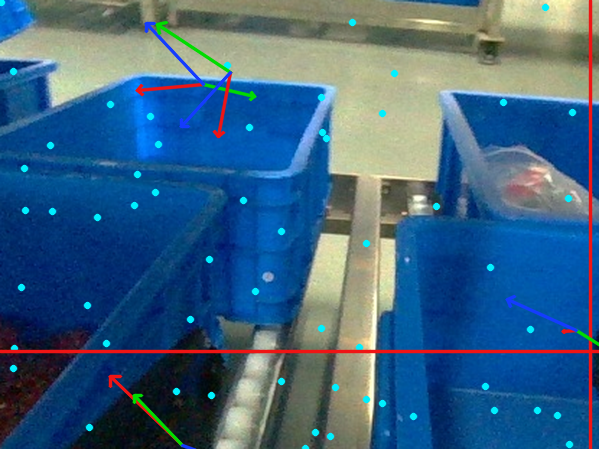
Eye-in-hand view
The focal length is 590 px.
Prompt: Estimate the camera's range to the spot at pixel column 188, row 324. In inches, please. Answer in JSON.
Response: {"estimate_in": 17.0}

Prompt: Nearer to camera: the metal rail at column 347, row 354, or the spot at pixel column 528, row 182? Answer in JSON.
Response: {"estimate": "metal rail at column 347, row 354"}

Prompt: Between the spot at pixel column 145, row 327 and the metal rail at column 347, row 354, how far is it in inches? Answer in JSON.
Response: {"estimate_in": 9.9}

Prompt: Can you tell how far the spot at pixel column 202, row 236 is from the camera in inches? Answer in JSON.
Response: {"estimate_in": 16.9}

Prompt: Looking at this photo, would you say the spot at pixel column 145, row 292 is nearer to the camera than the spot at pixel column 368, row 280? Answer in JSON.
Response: {"estimate": true}

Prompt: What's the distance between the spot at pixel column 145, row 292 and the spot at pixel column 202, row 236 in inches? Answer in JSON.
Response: {"estimate_in": 3.7}

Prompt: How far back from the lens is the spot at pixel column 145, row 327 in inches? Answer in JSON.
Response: {"estimate_in": 13.6}

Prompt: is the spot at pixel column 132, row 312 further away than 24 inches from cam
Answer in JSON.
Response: {"estimate": false}

